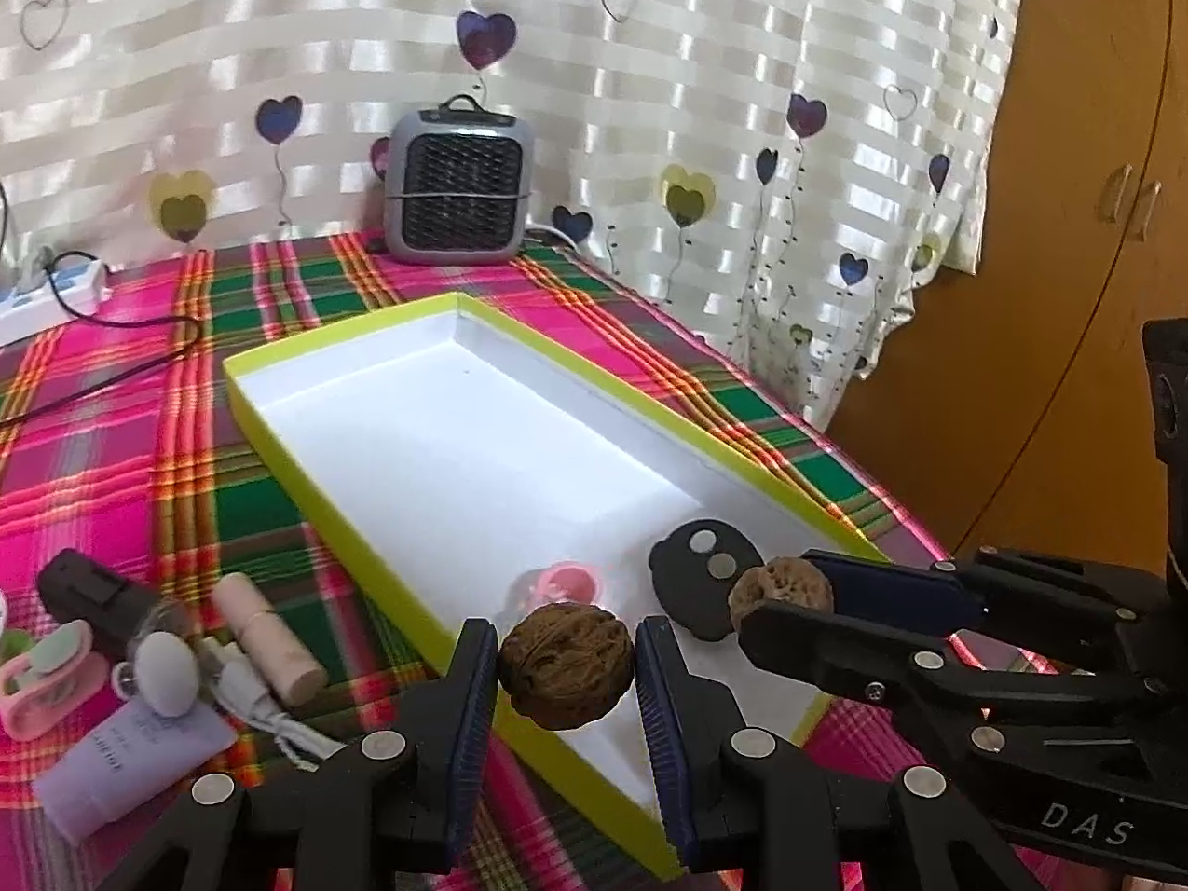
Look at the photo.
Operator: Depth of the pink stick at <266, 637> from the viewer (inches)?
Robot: 6.2
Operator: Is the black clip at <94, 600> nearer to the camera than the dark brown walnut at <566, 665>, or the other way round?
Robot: dark brown walnut
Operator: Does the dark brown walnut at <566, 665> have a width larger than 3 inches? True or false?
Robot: False
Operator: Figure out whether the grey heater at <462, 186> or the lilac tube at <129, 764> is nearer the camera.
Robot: lilac tube
